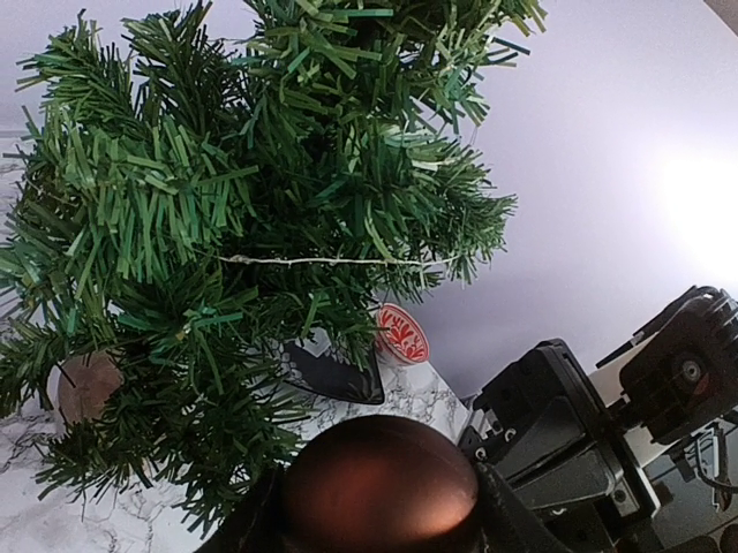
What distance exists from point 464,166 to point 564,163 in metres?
0.604

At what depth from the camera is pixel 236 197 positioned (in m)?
0.122

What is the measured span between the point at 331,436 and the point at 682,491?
10.439 ft

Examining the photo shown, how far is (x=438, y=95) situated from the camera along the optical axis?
0.352 feet

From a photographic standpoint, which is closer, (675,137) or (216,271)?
(216,271)

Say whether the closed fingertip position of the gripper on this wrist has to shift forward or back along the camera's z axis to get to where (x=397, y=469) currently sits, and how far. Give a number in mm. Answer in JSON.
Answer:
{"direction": "back", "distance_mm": 24}

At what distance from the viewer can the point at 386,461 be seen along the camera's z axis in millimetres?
71

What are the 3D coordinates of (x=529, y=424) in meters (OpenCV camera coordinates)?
(0.059, 0.054, 0.136)

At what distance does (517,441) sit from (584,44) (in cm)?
76.1

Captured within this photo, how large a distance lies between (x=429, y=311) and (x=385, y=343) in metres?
0.236

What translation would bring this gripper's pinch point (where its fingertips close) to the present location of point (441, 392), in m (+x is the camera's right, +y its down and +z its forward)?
(0.119, 0.148, 0.607)

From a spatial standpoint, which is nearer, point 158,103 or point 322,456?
point 322,456

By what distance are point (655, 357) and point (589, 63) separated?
0.710 m

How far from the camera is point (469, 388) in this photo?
0.803m

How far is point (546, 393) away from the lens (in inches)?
5.99

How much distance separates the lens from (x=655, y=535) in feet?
6.606

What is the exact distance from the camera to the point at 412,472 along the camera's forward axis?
0.069m

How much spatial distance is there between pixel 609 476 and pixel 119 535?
13.00 inches

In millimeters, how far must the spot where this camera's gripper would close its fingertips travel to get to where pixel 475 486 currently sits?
30

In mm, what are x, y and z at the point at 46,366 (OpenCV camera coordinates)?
(-151, 38, 131)

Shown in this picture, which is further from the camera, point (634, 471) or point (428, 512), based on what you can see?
point (634, 471)

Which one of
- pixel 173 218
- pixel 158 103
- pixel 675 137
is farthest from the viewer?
pixel 675 137

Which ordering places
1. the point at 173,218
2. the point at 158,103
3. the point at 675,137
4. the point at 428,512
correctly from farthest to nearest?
1. the point at 675,137
2. the point at 158,103
3. the point at 173,218
4. the point at 428,512

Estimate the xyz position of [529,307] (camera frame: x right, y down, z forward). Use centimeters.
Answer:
(29.8, 4.4, 71.7)

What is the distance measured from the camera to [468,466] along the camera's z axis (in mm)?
77

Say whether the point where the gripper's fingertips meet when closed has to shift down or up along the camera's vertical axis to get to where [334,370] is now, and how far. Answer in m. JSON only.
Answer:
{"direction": "down", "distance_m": 0.064}

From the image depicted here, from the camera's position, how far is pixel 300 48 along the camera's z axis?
0.087m
